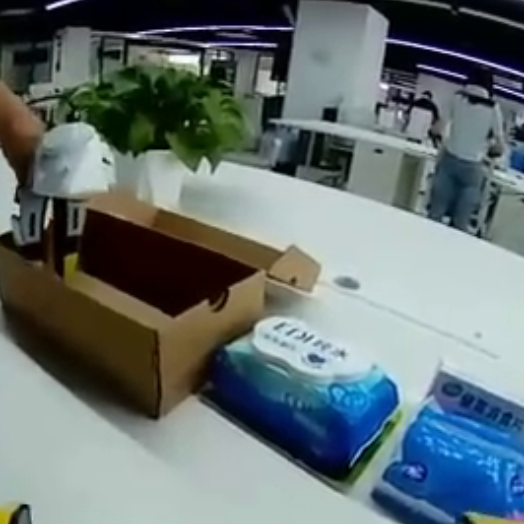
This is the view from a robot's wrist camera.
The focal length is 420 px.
est. length of the blue tissue pack located at (x=318, y=400) (mm):
146
the blue tissue pack located at (x=318, y=400) real width (mm):
102
the potted plant located at (x=170, y=121) depth estimate (mm):
707
more distant: the blue tissue pack located at (x=318, y=400) or the box located at (x=160, y=288):
box
